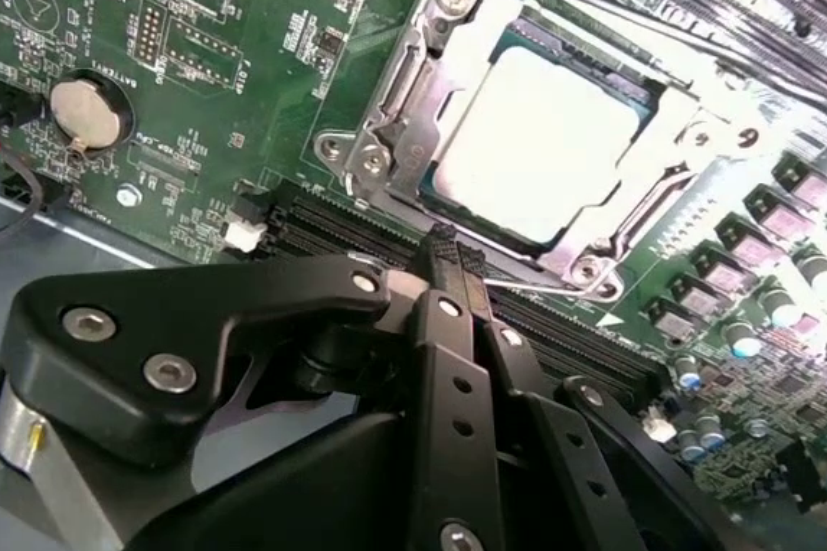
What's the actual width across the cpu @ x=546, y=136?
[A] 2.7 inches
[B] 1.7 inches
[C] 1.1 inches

[B] 1.7 inches

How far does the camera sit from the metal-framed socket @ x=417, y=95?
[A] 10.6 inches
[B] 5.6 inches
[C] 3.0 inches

[B] 5.6 inches

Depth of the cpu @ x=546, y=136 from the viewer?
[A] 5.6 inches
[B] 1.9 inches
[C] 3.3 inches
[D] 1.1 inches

[A] 5.6 inches

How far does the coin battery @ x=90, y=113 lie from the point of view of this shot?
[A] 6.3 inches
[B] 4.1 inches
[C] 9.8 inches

[A] 6.3 inches

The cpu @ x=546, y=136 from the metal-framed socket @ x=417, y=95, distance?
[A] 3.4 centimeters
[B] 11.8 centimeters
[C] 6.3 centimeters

[A] 3.4 centimeters

